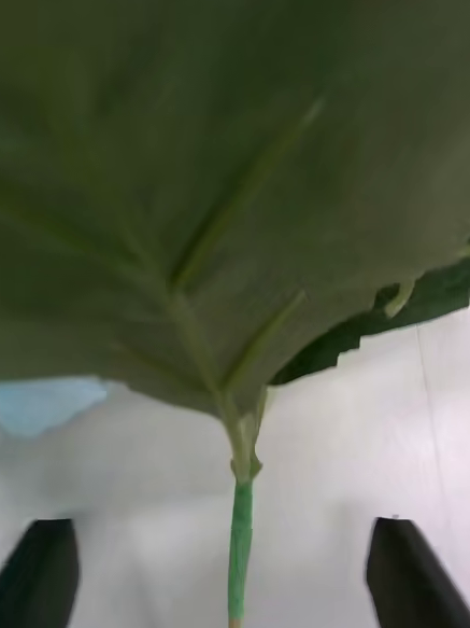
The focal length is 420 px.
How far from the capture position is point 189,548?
119 mm

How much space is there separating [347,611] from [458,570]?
5.0 cm

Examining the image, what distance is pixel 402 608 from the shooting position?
93 mm

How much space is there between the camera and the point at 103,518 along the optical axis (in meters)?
0.110

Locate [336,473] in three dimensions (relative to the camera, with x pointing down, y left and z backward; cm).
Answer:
(5.2, -3.3, -13.7)

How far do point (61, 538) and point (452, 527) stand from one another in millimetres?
138

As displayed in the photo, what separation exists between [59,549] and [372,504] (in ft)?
0.327

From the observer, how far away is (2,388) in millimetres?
99

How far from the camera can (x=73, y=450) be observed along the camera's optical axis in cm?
10.7

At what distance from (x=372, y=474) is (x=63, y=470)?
0.098m

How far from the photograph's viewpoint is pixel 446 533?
0.156m

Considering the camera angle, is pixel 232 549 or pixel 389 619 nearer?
pixel 389 619

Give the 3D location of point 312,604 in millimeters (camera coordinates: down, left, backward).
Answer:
(95, -25, -136)

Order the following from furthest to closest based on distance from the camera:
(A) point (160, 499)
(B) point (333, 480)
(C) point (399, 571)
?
(B) point (333, 480)
(A) point (160, 499)
(C) point (399, 571)

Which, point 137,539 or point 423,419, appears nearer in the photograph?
point 137,539

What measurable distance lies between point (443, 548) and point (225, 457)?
0.322ft

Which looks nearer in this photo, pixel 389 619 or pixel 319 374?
pixel 389 619

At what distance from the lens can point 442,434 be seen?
15.3 centimetres

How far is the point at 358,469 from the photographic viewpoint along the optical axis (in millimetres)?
140

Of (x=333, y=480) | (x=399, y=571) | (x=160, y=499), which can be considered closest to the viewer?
(x=399, y=571)

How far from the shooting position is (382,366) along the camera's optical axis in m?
0.142

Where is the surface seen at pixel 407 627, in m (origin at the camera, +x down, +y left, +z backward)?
(0.068, -0.037, -0.091)
